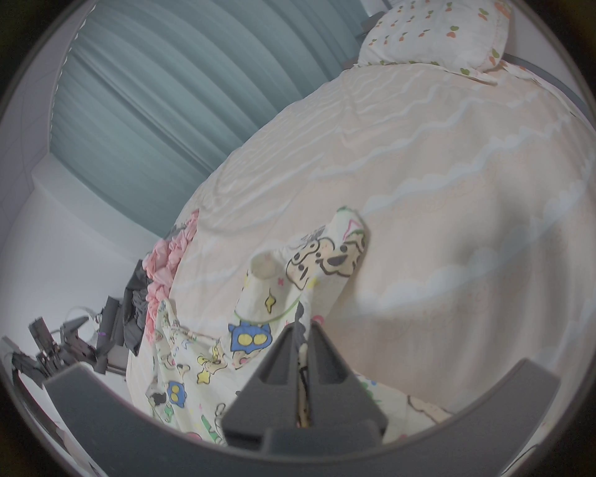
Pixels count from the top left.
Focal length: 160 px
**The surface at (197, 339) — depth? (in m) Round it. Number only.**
0.17

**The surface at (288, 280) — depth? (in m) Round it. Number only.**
0.13

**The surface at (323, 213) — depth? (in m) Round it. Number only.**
0.16

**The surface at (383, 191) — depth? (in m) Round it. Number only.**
0.13

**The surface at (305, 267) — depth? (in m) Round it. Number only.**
0.13

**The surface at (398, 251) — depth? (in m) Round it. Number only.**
0.10

